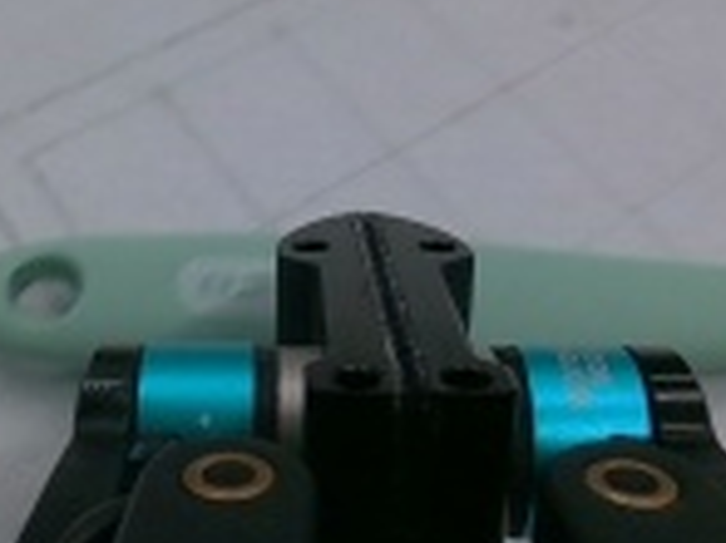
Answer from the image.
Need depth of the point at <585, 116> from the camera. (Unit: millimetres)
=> About 144 mm from the camera.
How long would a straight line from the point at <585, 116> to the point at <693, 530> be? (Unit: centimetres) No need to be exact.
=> I'd say 9 cm.
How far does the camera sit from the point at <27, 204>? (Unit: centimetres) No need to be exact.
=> Depth: 12 cm.
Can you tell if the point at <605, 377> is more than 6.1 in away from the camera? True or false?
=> False.
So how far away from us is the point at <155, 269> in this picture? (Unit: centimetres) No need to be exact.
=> Approximately 11 cm.
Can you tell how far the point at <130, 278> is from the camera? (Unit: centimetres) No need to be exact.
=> Roughly 10 cm.
